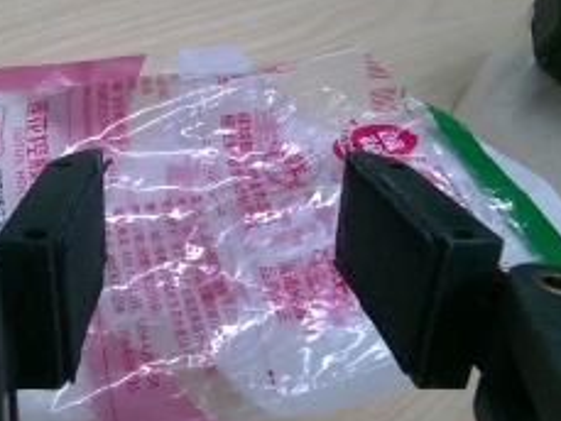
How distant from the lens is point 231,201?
17.3 cm

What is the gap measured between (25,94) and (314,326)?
12.5 cm

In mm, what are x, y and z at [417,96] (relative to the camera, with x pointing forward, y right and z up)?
(303, 73, 62)

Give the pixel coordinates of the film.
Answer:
(221, 204)

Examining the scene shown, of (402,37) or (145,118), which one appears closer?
(145,118)

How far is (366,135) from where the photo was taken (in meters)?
0.194

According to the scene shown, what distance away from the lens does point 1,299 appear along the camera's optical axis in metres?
0.065

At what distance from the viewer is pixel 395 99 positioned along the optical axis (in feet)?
0.669

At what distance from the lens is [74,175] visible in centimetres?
9.1

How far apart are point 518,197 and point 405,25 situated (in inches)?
7.70

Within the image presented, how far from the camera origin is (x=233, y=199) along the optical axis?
17.4 centimetres

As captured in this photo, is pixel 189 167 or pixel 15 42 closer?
pixel 189 167

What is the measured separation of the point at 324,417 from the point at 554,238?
0.293ft

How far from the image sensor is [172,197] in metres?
0.169

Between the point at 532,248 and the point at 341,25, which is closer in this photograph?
the point at 532,248

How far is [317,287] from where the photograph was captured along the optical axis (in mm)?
162

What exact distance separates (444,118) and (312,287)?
86mm

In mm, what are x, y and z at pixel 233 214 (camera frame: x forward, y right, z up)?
(172, -16, -1)
